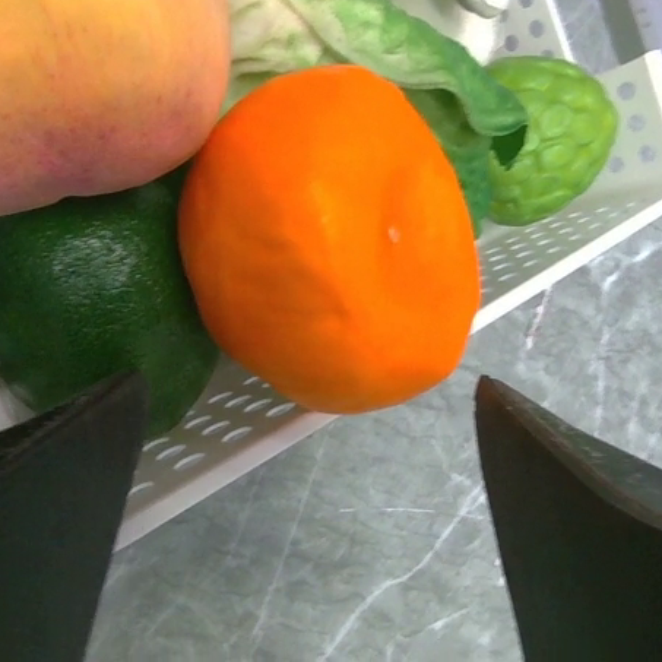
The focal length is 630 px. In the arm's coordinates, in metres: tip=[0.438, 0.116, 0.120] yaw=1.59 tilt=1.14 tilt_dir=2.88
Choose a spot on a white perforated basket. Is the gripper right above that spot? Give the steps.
White perforated basket: at (243, 424)
Spot straight below the gripper: (308, 389)
Offset right in the image ~ 0.000 m
Offset up in the image ~ -0.008 m
Image right, in the arm's axes = (cos(yaw), sin(yaw)) = (cos(1.59), sin(1.59)) = (-0.019, 1.000)
Image up, in the arm's axes = (-sin(yaw), cos(yaw)) = (-1.000, -0.019)
Move = offset right * image right + offset up * image up = 0.000 * (-0.019, 1.000) + (-0.008) * (-1.000, -0.019) = (0.008, 0.000) m
Goal = tip + move = (0.438, 0.116) + (0.008, 0.000) = (0.446, 0.116) m
Length of the move = sqrt(0.008**2 + 0.000**2) = 0.008 m
Lined up (within 0.02 m)? 0.008 < 0.02, so yes
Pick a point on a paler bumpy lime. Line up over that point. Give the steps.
Paler bumpy lime: at (575, 117)
Spot straight below the gripper: (308, 389)
Offset right in the image ~ 0.130 m
Offset up in the image ~ 0.115 m
Image right, in the arm's axes = (cos(yaw), sin(yaw)) = (cos(1.59), sin(1.59)) = (-0.019, 1.000)
Image up, in the arm's axes = (-sin(yaw), cos(yaw)) = (-1.000, -0.019)
Move = offset right * image right + offset up * image up = 0.130 * (-0.019, 1.000) + 0.115 * (-1.000, -0.019) = (-0.117, 0.128) m
Goal = tip + move = (0.438, 0.116) + (-0.117, 0.128) = (0.321, 0.244) m
Length of the move = sqrt((-0.117)**2 + 0.128**2) = 0.173 m
Lined up already (within 0.02 m)? 0.173 >= 0.02, so no
